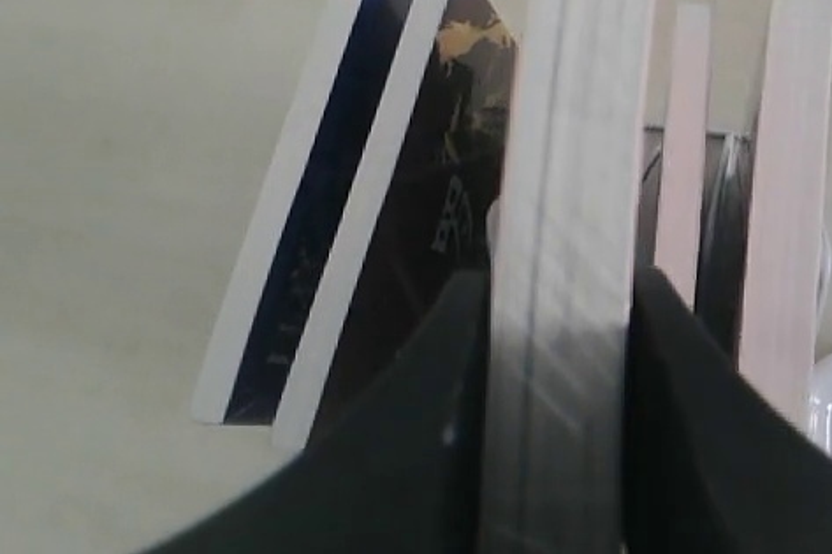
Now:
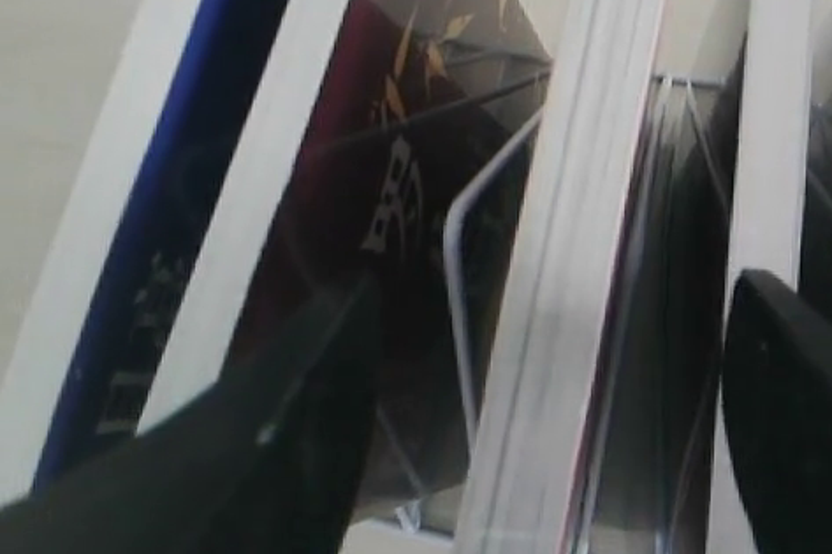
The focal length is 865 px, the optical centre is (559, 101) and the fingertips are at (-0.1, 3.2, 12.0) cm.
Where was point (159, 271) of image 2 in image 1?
[304, 260]
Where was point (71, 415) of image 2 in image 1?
[254, 351]
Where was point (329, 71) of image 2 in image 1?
[409, 130]
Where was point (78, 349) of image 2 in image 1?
[260, 305]
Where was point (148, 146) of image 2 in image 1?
[302, 177]
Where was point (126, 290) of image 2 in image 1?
[286, 269]
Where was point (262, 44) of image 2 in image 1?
[368, 114]
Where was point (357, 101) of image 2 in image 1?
[427, 149]
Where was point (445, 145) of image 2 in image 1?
[488, 182]
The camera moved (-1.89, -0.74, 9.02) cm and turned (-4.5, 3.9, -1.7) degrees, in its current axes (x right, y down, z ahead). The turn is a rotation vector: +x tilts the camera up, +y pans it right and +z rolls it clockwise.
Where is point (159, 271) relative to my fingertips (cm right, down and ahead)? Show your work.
In image 1: (304, 260)
Lens distortion: small
With the camera's turn undone = (304, 260) rotated by (4.5, -3.9, 1.7) degrees = (238, 185)
Disparity in y = 185 - 271 = -86 px
Pixels from centre = 185 - 101 = 84 px
Depth = (focal length * move down - pixels from centre * move ahead) / disparity = (865 * (-0.74) - 84 * 9.02) / (-86) = (-640.1 - 757.68) / (-86) = -1397.78 / (-86) = 16.3 cm
Right of the camera = (x - centre x) * depth / focal length = (159 - 559) * 16.3 / 865 = -7.5 cm
Down from the camera = (y - centre y) * depth / focal length = (271 - 101) * 16.3 / 865 = 3.2 cm
Offset = (right, down, depth) - fingertips = (-7.5, 3.2, 16.3) - (-0.1, 3.2, 12.0) = (-7.4, 0.0, 4.3) cm
Between the fingers? no
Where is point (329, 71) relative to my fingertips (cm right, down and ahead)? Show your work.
In image 1: (409, 130)
Lens distortion: small, but there's too little parallax to triangulate reliably
Estimated depth ~ 15.5 cm
Right of the camera = (x - centre x) * depth / focal length = (329 - 559) * 15.5 / 865 = -4.1 cm
Down from the camera = (y - centre y) * depth / focal length = (71 - 101) * 15.5 / 865 = -0.5 cm
Offset = (right, down, depth) - fingertips = (-4.1, -0.5, 15.5) - (-0.1, 3.2, 12.0) = (-4.0, -3.7, 3.5) cm
Between the fingers? no
